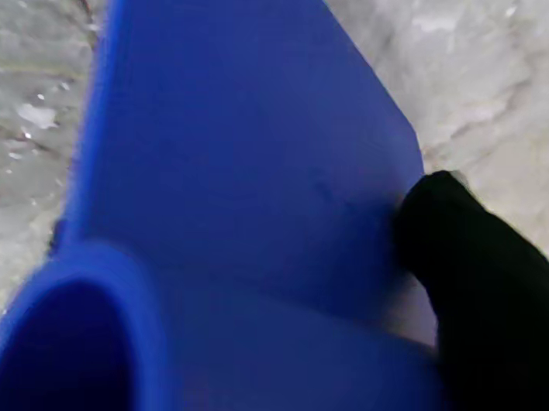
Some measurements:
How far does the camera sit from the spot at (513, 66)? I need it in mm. 133 mm.
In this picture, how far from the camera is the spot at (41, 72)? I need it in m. 0.102 m.
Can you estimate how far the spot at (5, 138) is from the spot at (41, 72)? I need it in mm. 24 mm.
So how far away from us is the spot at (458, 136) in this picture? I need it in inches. 6.1 in.
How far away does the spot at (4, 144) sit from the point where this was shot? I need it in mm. 115 mm.
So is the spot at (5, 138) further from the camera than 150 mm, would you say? No.
